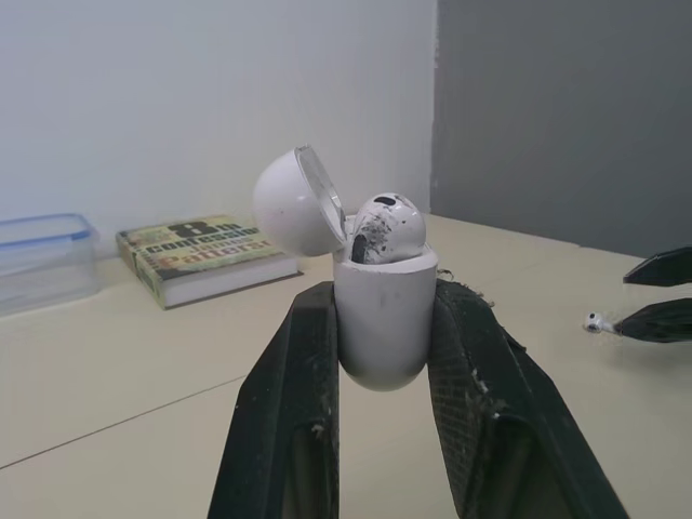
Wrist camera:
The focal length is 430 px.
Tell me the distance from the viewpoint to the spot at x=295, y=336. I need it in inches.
It's about 2.8in away.
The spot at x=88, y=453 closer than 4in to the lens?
No
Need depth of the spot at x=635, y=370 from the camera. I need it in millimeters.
It's roughly 305mm from the lens.
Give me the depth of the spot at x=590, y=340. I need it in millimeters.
The spot at x=590, y=340 sits about 348mm away.
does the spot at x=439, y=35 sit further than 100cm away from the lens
No
